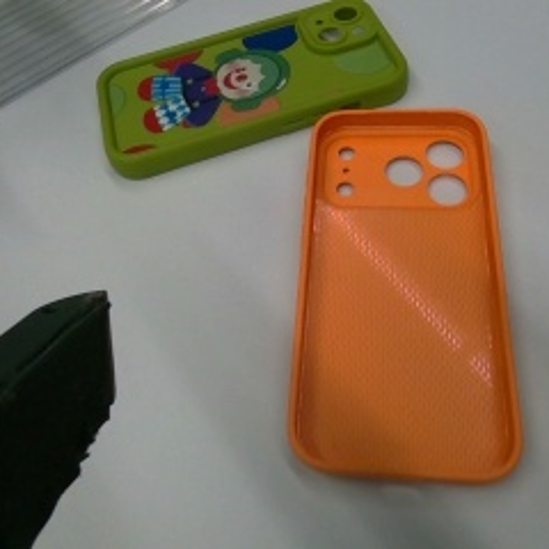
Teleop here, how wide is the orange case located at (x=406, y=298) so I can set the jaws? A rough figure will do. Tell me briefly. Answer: The breadth of the orange case located at (x=406, y=298) is about 8 cm.
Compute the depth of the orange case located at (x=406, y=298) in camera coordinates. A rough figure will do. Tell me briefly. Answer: The estimated depth of the orange case located at (x=406, y=298) from the camera is 19 cm.
